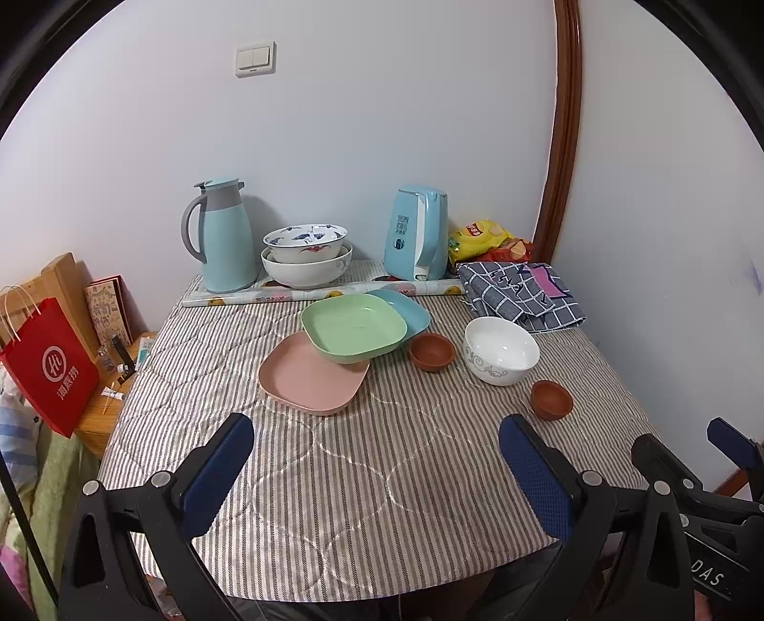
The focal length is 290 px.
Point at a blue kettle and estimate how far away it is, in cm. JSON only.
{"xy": [418, 233], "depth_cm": 56.6}
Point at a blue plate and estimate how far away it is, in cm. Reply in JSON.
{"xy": [415, 313], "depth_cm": 52.0}
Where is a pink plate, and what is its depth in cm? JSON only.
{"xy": [295, 376], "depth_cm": 40.6}
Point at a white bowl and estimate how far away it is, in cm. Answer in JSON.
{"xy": [500, 352], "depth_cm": 44.7}
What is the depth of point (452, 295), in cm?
61.5
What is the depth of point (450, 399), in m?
0.391
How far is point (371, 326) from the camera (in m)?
0.458
